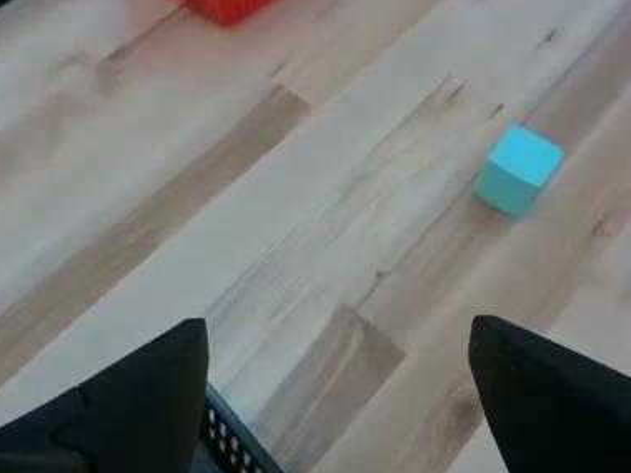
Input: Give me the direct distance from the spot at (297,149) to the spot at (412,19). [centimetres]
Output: 13.3 centimeters
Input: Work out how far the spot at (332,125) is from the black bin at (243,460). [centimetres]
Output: 19.8 centimeters
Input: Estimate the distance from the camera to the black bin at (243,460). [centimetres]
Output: 19.9 centimeters
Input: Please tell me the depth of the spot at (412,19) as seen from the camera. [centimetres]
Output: 36.8 centimeters
